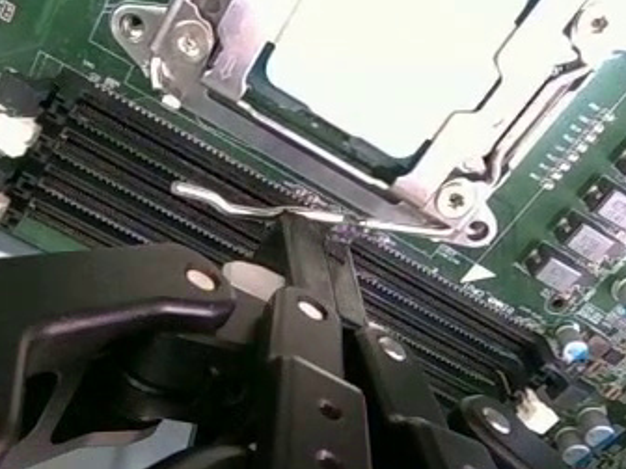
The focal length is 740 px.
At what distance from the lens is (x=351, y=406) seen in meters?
0.10

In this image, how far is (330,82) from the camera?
160 mm

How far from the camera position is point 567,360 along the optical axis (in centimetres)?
19.7

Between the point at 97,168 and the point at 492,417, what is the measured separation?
106 mm

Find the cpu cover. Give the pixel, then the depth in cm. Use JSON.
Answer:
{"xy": [498, 97], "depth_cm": 16.5}

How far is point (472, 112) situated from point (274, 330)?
0.264 ft

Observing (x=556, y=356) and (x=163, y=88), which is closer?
(x=163, y=88)

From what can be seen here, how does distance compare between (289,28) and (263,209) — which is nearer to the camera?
(289,28)

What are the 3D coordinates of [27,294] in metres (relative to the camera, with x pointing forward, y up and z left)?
(0.087, -0.007, 0.035)

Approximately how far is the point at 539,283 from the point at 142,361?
124 millimetres

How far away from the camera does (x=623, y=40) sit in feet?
0.54

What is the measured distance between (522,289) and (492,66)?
0.204 ft

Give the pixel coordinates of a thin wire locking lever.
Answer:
[267, 213]

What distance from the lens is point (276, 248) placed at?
0.15m

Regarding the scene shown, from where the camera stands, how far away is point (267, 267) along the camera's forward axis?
148mm

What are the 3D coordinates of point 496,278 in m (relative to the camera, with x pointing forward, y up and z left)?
(0.193, -0.012, -0.047)

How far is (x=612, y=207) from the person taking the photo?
0.581ft

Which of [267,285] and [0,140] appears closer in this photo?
[267,285]

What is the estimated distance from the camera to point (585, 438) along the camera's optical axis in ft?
0.69
